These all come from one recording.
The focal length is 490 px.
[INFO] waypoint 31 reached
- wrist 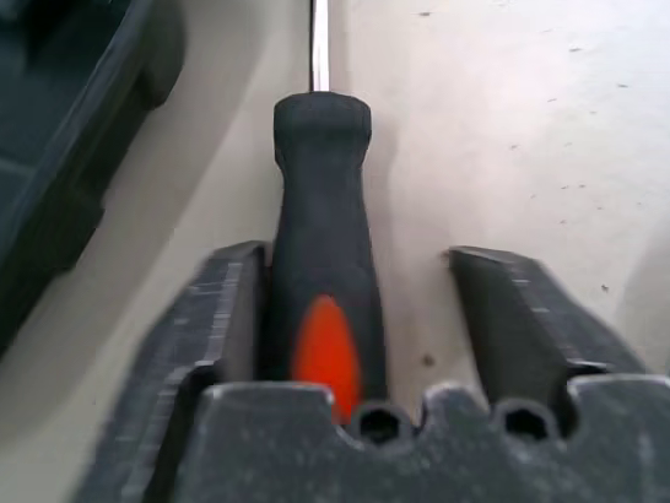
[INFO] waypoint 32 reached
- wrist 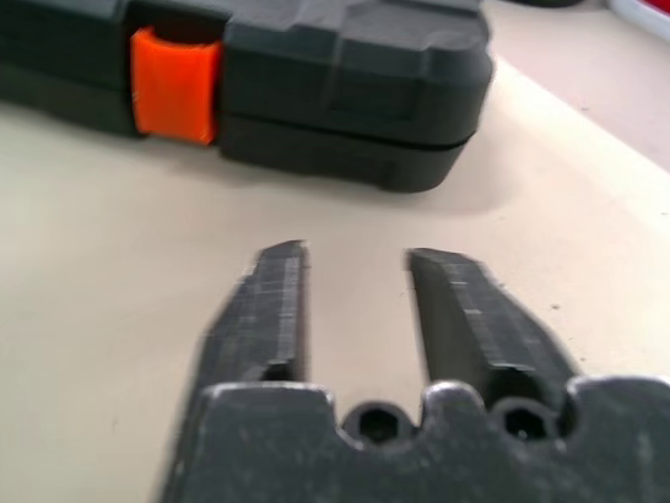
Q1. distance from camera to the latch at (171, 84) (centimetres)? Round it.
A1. That's 17cm.

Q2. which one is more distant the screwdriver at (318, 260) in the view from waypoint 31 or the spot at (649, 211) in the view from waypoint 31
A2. My answer is the spot at (649, 211) in the view from waypoint 31.

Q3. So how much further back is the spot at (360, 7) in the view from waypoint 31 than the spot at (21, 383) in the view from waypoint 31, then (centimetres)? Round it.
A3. Estimated 3cm.

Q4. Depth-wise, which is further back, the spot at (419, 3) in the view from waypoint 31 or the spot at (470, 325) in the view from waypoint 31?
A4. Farther: the spot at (419, 3) in the view from waypoint 31

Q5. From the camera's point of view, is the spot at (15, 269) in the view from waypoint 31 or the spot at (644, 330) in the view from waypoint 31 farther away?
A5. The farther one is the spot at (644, 330) in the view from waypoint 31.

